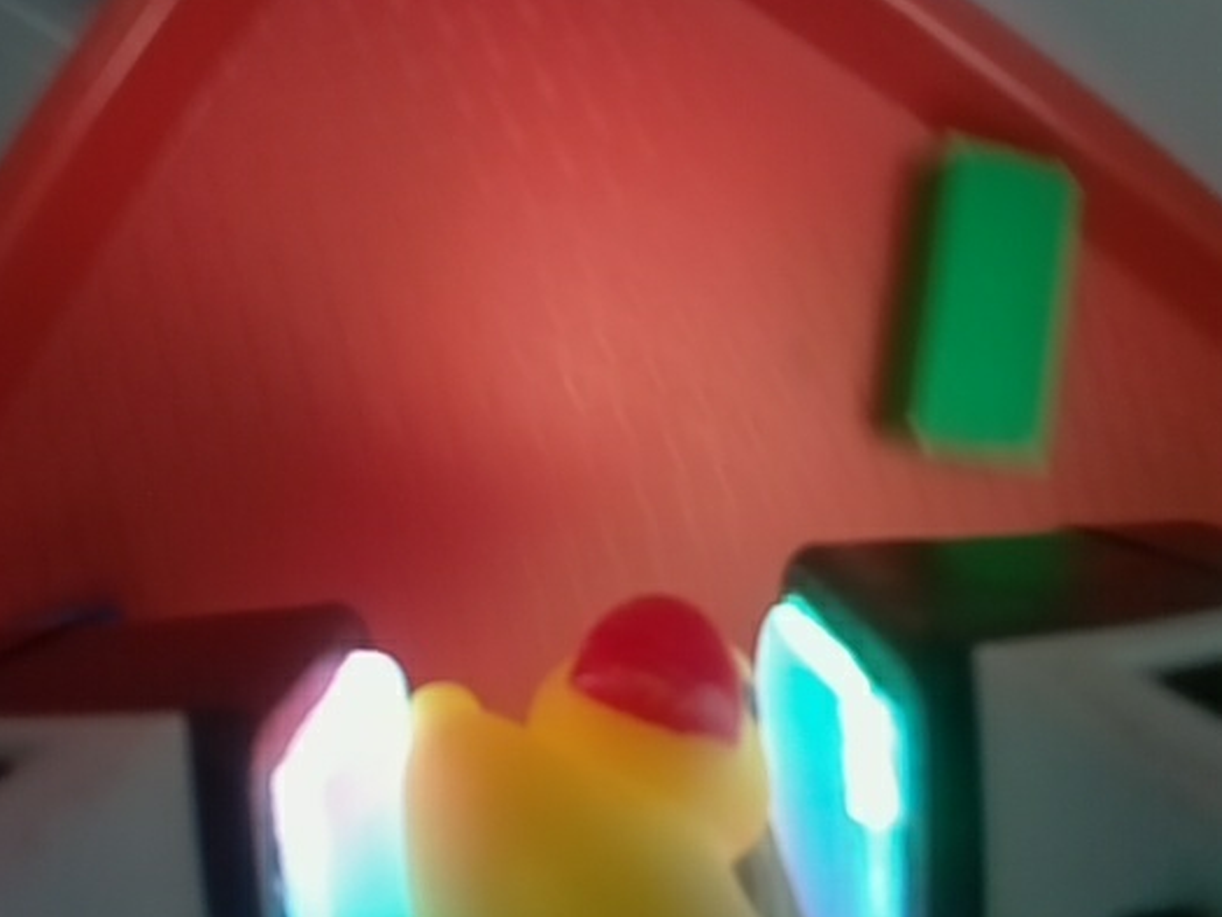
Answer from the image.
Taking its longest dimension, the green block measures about 0.060 meters.
